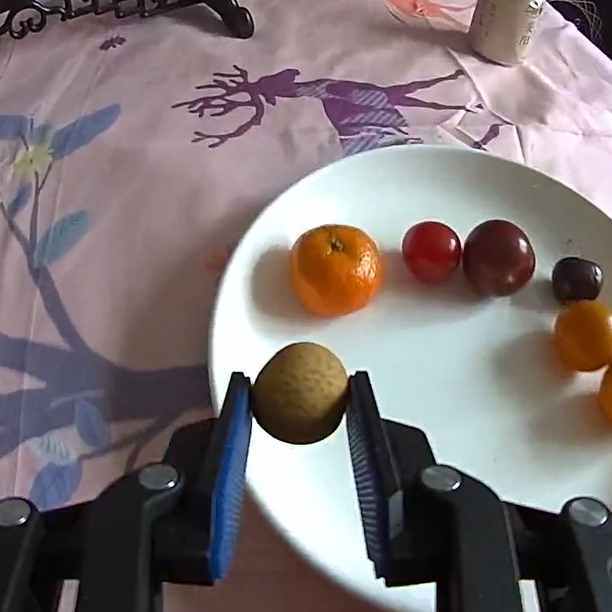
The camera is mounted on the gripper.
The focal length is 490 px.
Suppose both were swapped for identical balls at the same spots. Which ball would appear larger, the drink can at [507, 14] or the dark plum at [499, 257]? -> The dark plum
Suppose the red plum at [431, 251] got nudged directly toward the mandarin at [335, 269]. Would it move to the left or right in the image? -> Left
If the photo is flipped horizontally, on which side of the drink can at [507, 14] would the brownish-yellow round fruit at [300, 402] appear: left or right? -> Right
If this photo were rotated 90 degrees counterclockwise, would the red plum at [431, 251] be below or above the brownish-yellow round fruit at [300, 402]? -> Above
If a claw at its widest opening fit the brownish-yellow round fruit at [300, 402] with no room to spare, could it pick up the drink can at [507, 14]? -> No
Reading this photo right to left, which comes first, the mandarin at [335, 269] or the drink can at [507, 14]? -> The drink can
